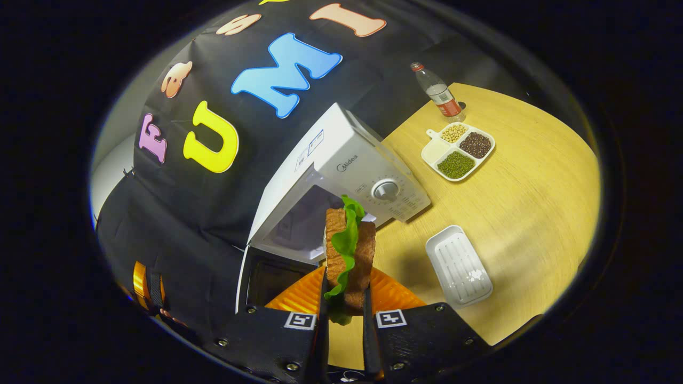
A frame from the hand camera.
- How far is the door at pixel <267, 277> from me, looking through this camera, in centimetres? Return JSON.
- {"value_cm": 36.4}
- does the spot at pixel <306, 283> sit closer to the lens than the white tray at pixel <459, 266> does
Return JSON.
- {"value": true}
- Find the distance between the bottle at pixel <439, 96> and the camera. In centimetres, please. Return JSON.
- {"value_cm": 29.9}
